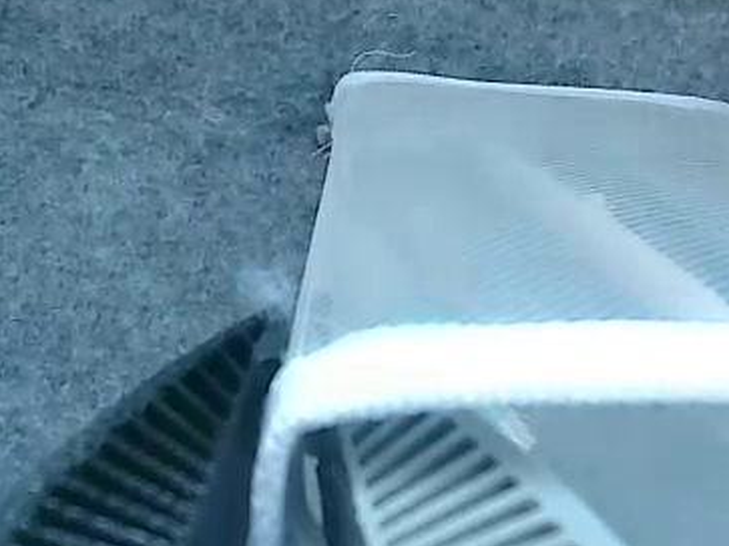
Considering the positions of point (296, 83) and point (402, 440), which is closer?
point (402, 440)

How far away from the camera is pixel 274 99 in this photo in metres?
0.288

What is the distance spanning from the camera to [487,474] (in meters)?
0.094

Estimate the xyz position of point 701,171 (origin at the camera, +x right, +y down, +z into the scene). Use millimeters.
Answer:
(102, -31, 281)

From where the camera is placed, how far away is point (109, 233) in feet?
0.933

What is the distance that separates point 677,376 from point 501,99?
0.201m

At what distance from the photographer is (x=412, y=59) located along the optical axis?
290 millimetres

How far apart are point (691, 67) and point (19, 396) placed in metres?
0.235

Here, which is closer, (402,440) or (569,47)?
(402,440)

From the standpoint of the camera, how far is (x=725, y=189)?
280 millimetres

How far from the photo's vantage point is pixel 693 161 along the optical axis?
282 millimetres

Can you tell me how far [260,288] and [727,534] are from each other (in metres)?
0.149

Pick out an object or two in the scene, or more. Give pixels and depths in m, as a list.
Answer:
- pouch (579, 263): 0.276 m

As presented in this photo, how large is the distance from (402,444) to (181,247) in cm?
19.7

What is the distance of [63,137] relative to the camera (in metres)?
0.286

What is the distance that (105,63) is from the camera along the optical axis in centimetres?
28.8

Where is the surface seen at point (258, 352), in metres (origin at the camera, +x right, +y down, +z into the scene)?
(-0.013, 0.010, 0.115)

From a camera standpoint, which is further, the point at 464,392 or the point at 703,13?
the point at 703,13
